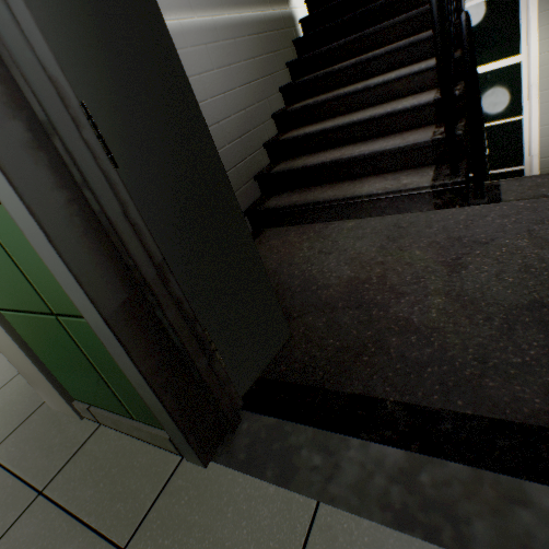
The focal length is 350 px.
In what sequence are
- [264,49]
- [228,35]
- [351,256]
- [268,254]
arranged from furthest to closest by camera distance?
[264,49], [228,35], [268,254], [351,256]

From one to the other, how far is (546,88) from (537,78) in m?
0.20

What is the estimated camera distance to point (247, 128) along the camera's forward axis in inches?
109

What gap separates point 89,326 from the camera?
3.27 ft

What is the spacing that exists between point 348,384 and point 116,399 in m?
0.83

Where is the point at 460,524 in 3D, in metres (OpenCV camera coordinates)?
(0.42, 0.56, 0.85)

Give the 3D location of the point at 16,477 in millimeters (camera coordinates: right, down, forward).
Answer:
(-1023, 799, 1408)

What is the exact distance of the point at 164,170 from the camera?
1017 millimetres

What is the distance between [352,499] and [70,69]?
1295mm

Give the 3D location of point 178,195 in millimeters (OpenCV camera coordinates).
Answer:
(-298, -249, 1063)

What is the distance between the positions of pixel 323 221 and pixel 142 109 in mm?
1683

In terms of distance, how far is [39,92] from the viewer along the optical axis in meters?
0.71

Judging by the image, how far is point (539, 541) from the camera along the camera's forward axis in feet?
2.57

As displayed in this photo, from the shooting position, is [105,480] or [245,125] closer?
[105,480]

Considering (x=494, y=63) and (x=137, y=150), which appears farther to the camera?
(x=494, y=63)

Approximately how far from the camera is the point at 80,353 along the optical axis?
1164 millimetres

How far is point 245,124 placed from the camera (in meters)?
2.75

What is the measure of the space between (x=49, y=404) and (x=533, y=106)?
6.67 metres

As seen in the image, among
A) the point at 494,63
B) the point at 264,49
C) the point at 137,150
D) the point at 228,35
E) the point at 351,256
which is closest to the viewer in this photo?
the point at 137,150

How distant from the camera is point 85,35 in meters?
0.82

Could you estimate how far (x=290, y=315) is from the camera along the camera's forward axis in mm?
1699

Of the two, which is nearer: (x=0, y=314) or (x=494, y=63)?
(x=0, y=314)

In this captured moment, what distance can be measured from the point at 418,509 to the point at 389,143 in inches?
81.0
